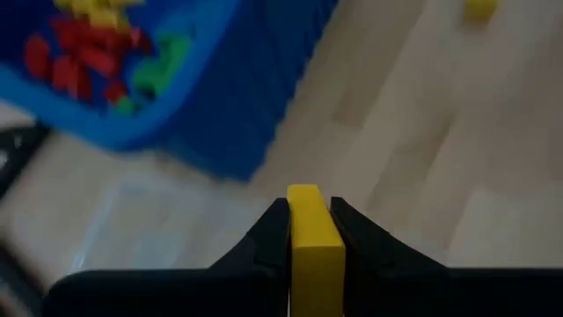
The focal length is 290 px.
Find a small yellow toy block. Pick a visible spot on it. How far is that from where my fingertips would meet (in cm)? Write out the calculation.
Where the fingertips would meet: at (309, 210), depth ~ 11.0 cm
Small yellow toy block: at (310, 231), depth ~ 7.8 cm
Forward = object depth - fingertip depth = 7.8 - 11.0 = -3.2 cm
Right of the fingertips ~ -0.3 cm
Down from the fingertips ~ 0.0 cm
Distance = sqrt(forward**2 + right**2 + down**2) = sqrt((-3.2)**2 + (-0.3)**2 + 0.0**2) = 3.2 cm
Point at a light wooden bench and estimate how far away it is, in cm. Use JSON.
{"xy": [413, 167], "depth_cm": 31.2}
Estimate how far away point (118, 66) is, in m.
0.45
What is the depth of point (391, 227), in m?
0.30
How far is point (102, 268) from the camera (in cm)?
36.9
